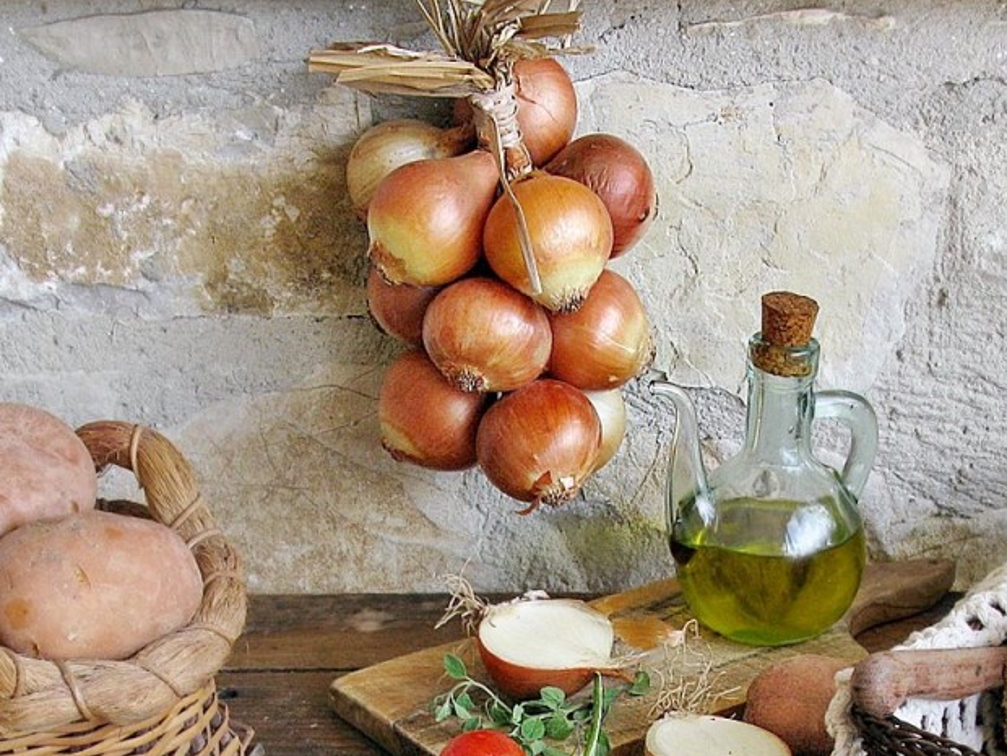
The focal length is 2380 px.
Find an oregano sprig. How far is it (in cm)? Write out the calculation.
Pixel: (538, 716)
Endpoints: (434, 698), (605, 727)
Apparent size = √((605 - 434)² + (727 - 698)²) = 173 px
True size ≈ 7.6 cm
Depth = focal length × true size / apparent size = 2380 × 7.6 / 173 = 104.6 cm
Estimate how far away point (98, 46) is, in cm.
110.4
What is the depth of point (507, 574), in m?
1.24
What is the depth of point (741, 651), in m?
1.13
